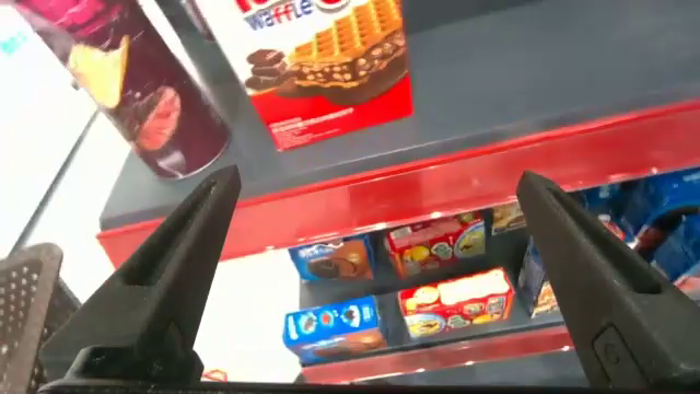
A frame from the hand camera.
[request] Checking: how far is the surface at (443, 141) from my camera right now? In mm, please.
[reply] I'd estimate 200 mm.
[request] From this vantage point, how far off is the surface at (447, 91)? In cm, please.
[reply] Somewhere near 22.7 cm.
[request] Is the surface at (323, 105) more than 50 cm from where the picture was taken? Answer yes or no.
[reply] no
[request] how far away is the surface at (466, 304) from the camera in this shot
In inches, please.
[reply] Maybe 18.1 in.
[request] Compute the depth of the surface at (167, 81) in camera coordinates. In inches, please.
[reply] It's 7.9 in away.
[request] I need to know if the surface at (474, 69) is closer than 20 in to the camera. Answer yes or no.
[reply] yes
